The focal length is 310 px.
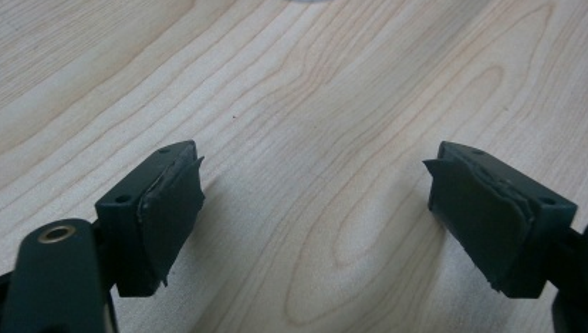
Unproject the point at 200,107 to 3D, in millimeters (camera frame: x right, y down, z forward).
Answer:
(-35, -22, 117)

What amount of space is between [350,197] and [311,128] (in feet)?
0.094

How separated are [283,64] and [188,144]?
0.058 m

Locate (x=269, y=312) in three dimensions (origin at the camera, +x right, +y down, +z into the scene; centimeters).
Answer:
(-0.7, 4.2, 8.9)

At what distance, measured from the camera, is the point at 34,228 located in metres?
0.099

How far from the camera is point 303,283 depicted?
0.092 m

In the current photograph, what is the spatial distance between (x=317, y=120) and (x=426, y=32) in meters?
0.066

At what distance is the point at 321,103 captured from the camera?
0.118 meters

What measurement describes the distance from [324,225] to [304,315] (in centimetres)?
2.7

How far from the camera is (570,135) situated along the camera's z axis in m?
0.113

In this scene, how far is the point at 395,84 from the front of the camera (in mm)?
121

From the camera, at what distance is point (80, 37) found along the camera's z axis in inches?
5.12

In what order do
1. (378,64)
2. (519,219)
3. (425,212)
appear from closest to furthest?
(519,219) < (425,212) < (378,64)

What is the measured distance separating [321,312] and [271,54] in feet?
0.319

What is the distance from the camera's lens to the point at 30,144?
110 mm

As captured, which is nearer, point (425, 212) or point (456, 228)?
point (456, 228)

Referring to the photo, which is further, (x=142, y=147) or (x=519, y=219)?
(x=142, y=147)

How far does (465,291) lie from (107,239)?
0.097 m

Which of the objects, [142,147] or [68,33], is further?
[68,33]

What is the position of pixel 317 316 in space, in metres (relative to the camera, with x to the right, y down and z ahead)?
(0.007, 0.043, 0.089)

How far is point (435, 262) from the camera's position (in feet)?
0.312

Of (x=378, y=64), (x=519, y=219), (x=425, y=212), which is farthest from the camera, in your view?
(x=378, y=64)

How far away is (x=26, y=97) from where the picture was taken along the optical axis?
4.65 inches
